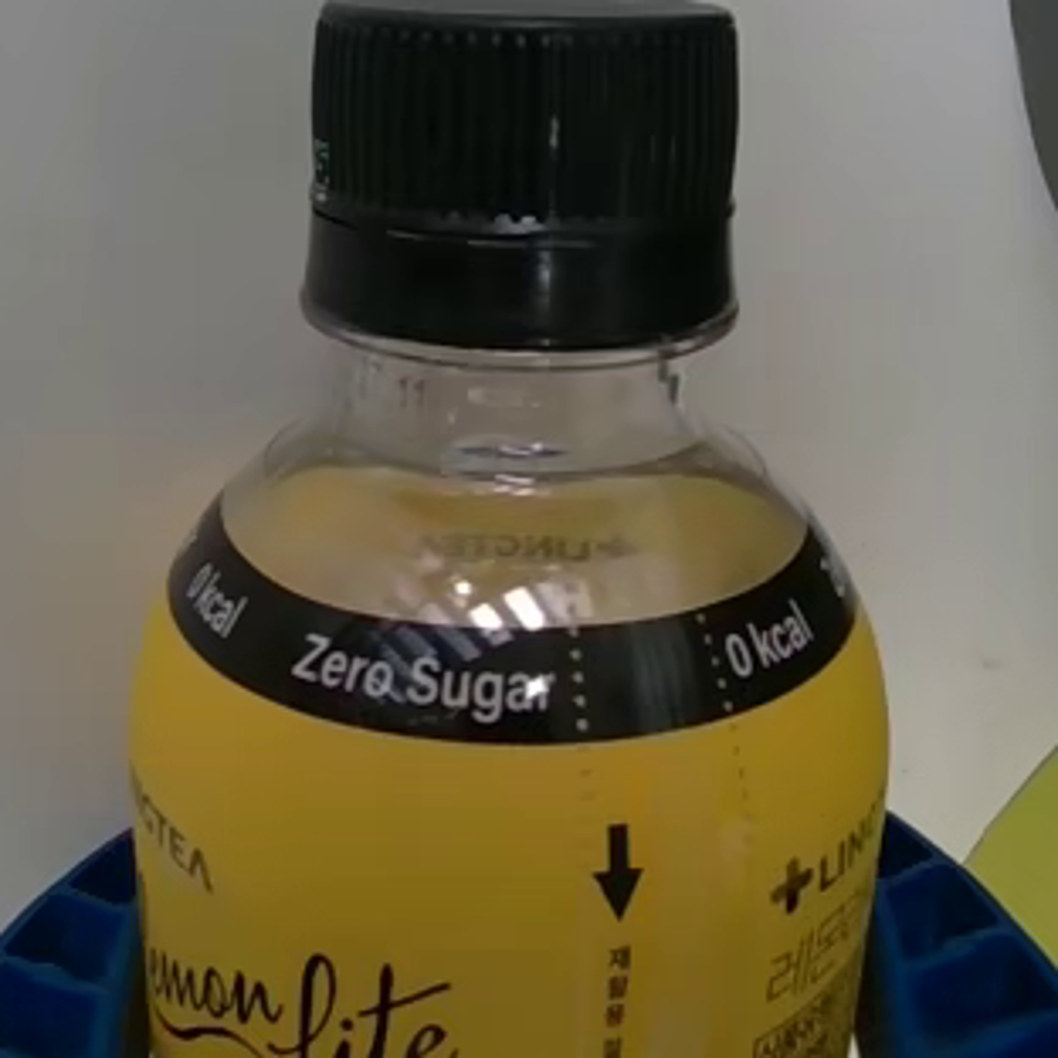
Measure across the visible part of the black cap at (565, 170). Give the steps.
Real span: about 3.2 cm
Endpoints: (315, 166), (729, 173)
Span in the image = sqrt((729 - 315)^2 + (173 - 166)^2) = 414 px
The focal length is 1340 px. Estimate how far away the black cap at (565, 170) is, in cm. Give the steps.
Distance = focal length * real span / span in the image = 1340 * 3.2 / 414 = 10.4 cm
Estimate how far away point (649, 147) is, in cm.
9.6
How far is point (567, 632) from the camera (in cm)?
9.8
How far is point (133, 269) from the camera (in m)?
0.12
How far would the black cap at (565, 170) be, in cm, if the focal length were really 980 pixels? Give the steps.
Distance = focal length * real span / span in the image = 980 * 3.2 / 414 = 7.6 cm
